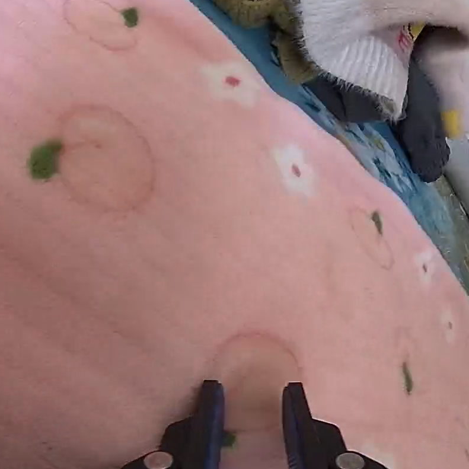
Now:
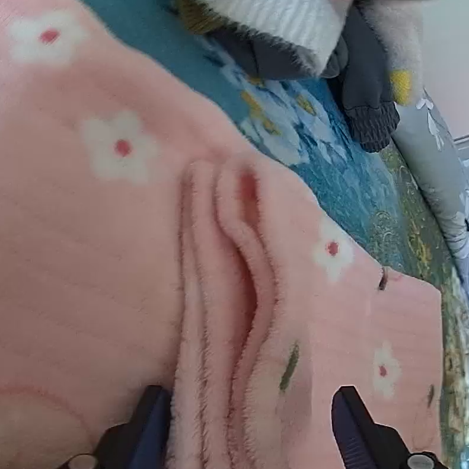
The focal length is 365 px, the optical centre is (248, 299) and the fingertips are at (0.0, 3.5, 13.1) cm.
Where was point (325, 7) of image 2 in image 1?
[398, 63]
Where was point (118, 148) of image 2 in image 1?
[294, 170]
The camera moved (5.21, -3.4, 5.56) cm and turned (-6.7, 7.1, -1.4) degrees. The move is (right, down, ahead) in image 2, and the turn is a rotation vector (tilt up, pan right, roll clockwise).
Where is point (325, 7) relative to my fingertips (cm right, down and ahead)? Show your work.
Same point in image 1: (398, 63)
Lens distortion: too large to triangulate
Depth ≈ 18.6 cm
Right of the camera ≈ 5.3 cm
Down from the camera ≈ -20.0 cm
Offset = (right, down, depth) − fingertips = (5.3, -20.0, 18.6) − (0.0, 3.5, 13.1) = (5.3, -23.5, 5.5) cm
Is that point where the fingertips would close? no
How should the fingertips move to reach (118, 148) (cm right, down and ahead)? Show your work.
Same point in image 1: (294, 170)
Lens distortion: too large to triangulate
Depth ≈ 12.5 cm
Right of the camera ≈ -4.9 cm
Down from the camera ≈ -5.8 cm
Offset = (right, down, depth) − fingertips = (-4.9, -5.8, 12.5) − (0.0, 3.5, 13.1) = (-4.9, -9.3, -0.6) cm
Is that point where the fingertips would close? no
